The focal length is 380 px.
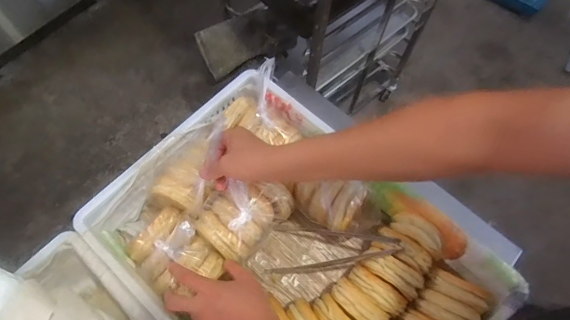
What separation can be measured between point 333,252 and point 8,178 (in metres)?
1.588

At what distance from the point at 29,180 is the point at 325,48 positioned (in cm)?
137.5

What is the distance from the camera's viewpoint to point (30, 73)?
5.970ft

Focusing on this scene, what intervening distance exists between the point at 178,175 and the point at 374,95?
4.358 feet

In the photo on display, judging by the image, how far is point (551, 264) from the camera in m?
1.497

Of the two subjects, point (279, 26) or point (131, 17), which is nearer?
point (279, 26)

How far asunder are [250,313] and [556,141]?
1.348 ft

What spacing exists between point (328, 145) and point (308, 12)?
54.1cm

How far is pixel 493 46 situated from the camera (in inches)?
78.25

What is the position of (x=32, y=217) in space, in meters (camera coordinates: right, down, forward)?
(-1.047, 0.239, 1.583)

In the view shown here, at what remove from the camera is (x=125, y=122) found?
1.734 meters

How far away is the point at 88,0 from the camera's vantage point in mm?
1914

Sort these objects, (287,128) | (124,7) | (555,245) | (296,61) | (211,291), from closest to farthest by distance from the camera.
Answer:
(211,291) < (287,128) < (296,61) < (555,245) < (124,7)

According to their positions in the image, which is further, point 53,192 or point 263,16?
point 53,192

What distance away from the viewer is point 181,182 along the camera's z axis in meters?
0.629

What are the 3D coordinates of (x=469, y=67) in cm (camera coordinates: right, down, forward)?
(92.5, -46.6, 191.4)

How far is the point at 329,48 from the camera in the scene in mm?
1309

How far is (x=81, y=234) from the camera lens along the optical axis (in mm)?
585

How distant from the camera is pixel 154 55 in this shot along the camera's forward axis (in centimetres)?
190.7

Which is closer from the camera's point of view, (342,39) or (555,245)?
(342,39)

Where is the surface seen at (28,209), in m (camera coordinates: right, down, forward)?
(-1.075, 0.207, 1.598)

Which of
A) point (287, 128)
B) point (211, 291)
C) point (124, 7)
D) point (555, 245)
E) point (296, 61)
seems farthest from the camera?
point (124, 7)

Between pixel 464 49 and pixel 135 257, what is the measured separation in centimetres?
189.8
